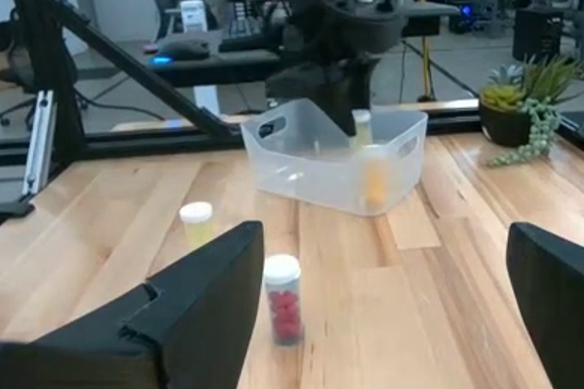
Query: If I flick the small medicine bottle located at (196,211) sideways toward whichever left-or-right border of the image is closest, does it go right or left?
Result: left
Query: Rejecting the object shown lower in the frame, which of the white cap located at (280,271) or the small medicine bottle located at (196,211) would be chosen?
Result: the small medicine bottle
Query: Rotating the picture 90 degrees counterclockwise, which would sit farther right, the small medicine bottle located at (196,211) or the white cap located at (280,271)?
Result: the white cap
